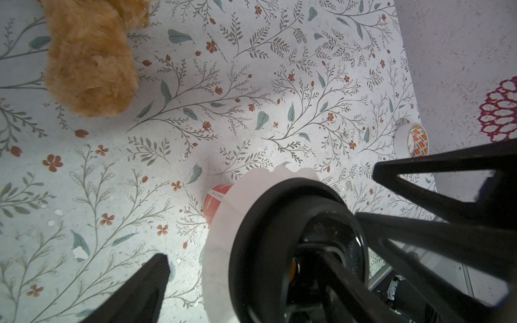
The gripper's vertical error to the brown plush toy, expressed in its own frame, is 7.8 cm up.
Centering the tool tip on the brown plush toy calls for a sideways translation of 12.8 cm left.
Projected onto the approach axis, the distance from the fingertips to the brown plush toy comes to 10.2 cm.
